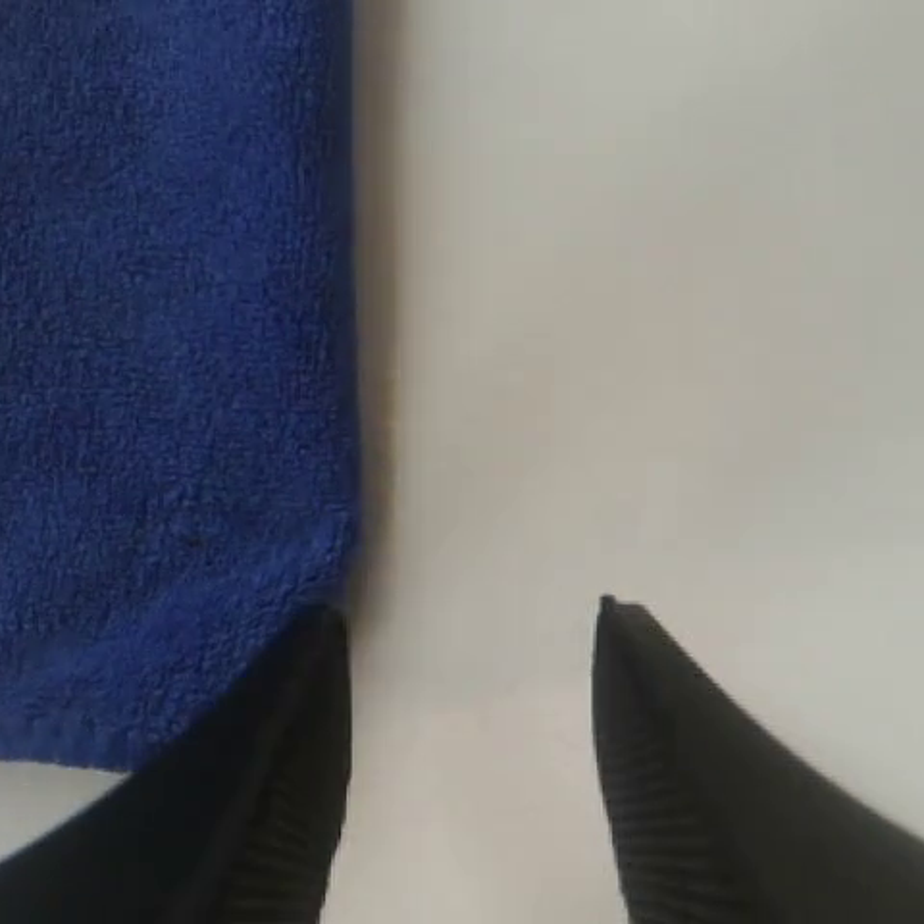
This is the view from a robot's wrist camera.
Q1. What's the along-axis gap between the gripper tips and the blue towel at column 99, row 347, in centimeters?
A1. About 5.6 centimeters.

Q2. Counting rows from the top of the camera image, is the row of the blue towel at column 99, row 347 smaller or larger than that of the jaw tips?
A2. The row number is smaller for the blue towel at column 99, row 347.

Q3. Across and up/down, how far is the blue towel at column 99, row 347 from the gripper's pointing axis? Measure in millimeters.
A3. Go 63 millimeters left and 26 millimeters up.

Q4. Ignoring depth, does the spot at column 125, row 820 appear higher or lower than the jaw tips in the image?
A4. The spot at column 125, row 820 is lower in the image.

